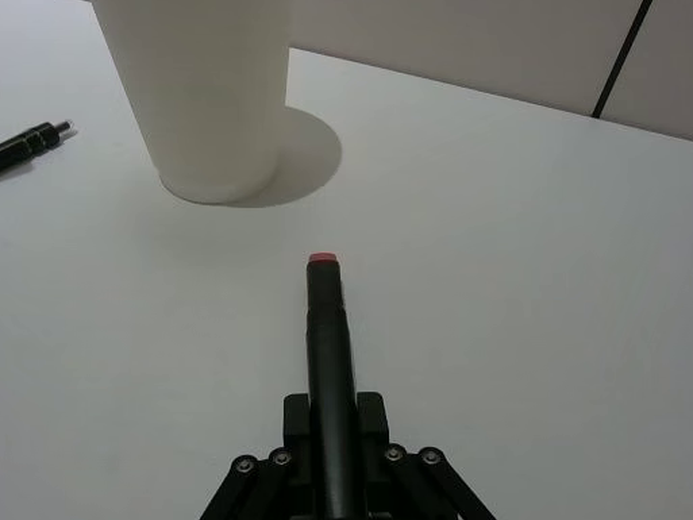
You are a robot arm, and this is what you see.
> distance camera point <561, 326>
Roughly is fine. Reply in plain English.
Roughly 23 centimetres.
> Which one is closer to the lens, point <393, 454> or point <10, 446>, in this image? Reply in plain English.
Point <393, 454> is in front.
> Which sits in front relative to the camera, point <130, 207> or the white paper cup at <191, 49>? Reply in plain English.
The white paper cup at <191, 49> is closer to the camera.
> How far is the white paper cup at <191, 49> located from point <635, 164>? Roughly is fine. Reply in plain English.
24 centimetres
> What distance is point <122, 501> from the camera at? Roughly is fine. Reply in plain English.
Maybe 17 centimetres.
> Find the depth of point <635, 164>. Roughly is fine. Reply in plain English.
That's 30 centimetres.
